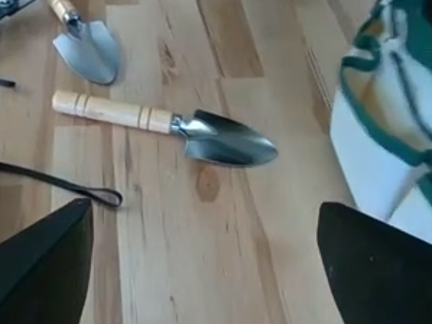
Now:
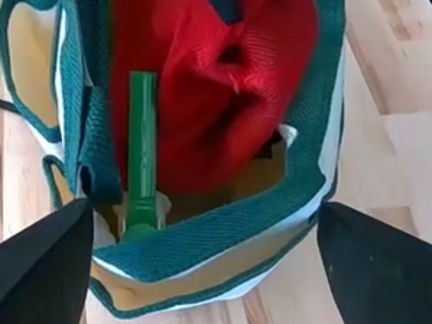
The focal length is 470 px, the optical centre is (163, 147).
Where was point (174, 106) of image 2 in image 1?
moved
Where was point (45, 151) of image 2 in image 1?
hidden
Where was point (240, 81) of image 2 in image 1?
moved
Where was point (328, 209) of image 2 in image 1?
on the gripper
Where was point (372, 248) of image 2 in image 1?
on the gripper
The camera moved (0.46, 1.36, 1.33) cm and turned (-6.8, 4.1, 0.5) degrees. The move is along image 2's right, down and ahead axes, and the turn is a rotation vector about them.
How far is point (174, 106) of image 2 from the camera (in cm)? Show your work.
In image 1: it moved, so can't triangulate
Estimated depth ≈ 16.9 cm
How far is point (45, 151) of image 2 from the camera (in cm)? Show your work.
In image 1: hidden, so can't triangulate
Estimated depth ≈ 29.7 cm
